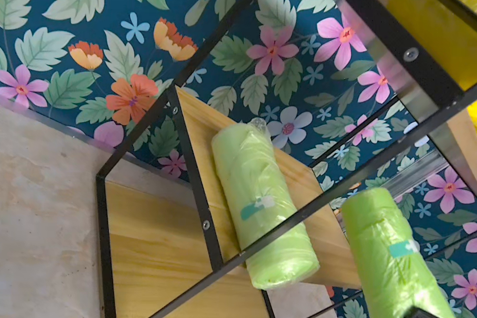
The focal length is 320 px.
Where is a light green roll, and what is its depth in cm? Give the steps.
Position in the image: (399, 283)
Opposite edges: (363, 288), (430, 271)
Apparent size = sqrt((430 - 363)^2 + (288 - 271)^2) = 69 px
Actual size: about 5.1 cm
Distance from the camera = focal length * actual size / apparent size = 320 * 5.1 / 69 = 23.7 cm
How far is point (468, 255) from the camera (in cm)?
66.8
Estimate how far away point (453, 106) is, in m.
0.162
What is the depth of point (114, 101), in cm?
46.7
